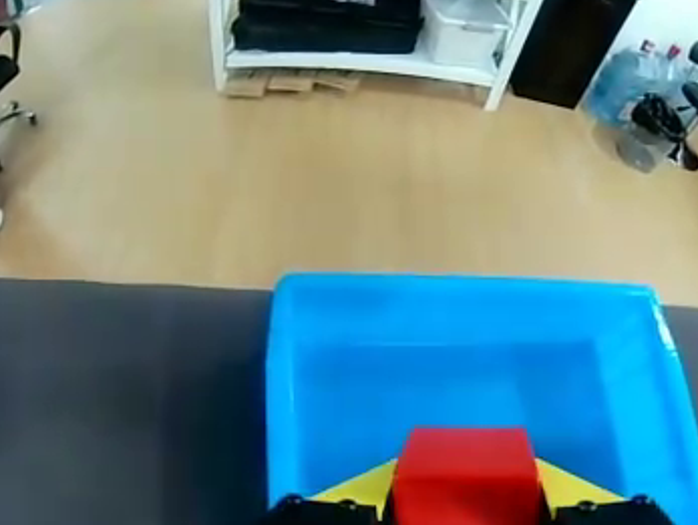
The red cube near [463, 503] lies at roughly 9 cm from the camera.
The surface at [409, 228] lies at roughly 123 cm from the camera.
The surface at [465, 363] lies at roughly 25 cm from the camera.
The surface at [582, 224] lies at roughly 128 cm from the camera.
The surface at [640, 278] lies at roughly 118 cm from the camera.
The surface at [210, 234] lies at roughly 120 cm from the camera.
